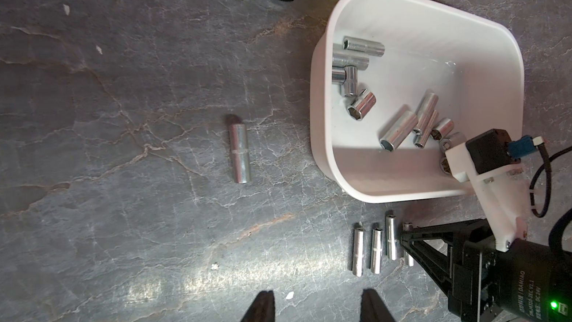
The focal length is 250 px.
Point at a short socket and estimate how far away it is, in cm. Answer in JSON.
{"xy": [364, 102], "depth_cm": 25.1}
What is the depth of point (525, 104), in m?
0.39
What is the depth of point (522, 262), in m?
0.19
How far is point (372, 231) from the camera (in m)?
0.28
